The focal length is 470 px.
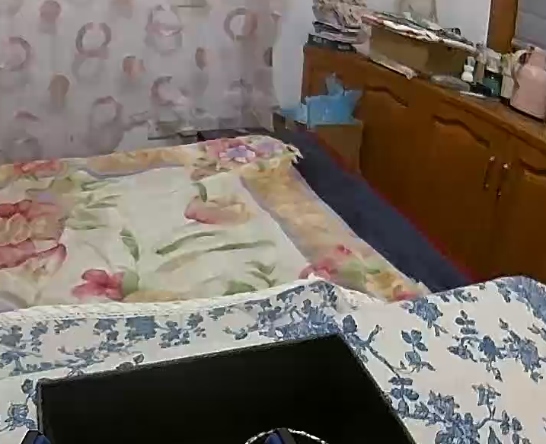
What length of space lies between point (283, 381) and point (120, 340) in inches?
18.70

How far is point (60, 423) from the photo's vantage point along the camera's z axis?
154mm

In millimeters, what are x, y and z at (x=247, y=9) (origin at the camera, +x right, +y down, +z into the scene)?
(-64, -942, 1927)

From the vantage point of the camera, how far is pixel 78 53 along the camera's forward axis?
5.583ft

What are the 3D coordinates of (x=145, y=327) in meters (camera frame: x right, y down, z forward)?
(-0.181, 0.150, 0.637)

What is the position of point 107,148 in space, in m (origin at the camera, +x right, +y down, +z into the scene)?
(-0.698, -0.340, 1.942)

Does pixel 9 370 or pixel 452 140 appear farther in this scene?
pixel 452 140

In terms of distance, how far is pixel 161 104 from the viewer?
196.9cm

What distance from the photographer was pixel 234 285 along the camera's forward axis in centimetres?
78.9

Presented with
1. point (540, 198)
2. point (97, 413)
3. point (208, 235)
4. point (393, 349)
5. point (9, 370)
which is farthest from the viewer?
point (540, 198)

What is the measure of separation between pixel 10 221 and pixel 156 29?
121.7 cm

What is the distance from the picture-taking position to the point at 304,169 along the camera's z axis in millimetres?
1277

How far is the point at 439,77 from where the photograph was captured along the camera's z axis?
160.1 centimetres

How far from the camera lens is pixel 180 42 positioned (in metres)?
1.878

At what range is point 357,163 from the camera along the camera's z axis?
1.936 metres

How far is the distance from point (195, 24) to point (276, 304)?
5.150 ft

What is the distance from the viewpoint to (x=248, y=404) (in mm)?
191

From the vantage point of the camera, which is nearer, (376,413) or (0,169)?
(376,413)

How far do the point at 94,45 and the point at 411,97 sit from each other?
4.025 ft

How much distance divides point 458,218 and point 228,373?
151.9cm

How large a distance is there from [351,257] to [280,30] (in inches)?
60.30

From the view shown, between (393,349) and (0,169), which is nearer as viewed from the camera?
(393,349)

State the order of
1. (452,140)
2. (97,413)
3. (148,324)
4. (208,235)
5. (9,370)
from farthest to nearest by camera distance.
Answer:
1. (452,140)
2. (208,235)
3. (148,324)
4. (9,370)
5. (97,413)
